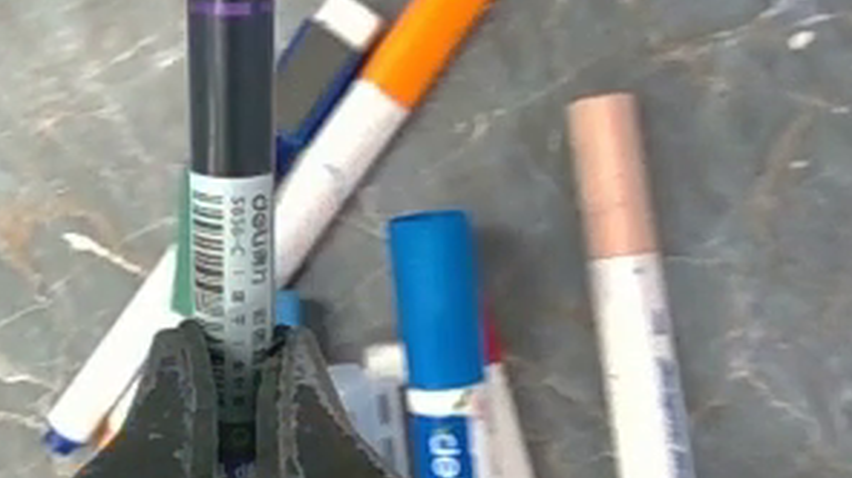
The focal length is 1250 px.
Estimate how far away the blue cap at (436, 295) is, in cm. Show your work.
Real size ≈ 3.1 cm
Edge pixels: (427, 215), (448, 387)
Size in pixels = √((448 - 427)² + (387 - 215)²) = 173 px
Depth = focal length × real size / size in pixels = 1250 × 3.1 / 173 = 22.4 cm
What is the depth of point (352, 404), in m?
0.23
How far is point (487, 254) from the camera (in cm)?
24.6
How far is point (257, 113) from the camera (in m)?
0.13
